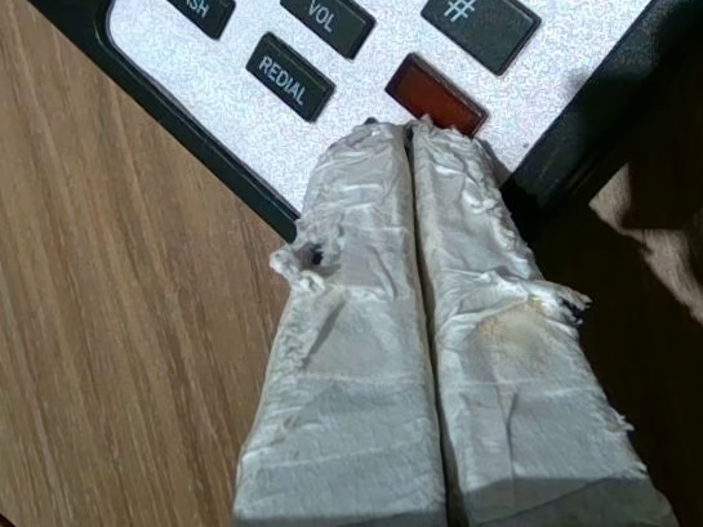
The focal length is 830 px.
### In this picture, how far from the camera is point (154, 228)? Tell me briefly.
Along the camera's viewing axis, point (154, 228) is 0.180 metres out.

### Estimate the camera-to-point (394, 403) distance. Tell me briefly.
In camera coordinates, point (394, 403) has a depth of 0.079 metres.

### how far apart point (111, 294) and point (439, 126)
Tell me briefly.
Point (439, 126) lies at a distance from point (111, 294) of about 0.101 metres.

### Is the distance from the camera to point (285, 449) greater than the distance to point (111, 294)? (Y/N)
N

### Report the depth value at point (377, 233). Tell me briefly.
The range from the camera to point (377, 233) is 0.097 metres.

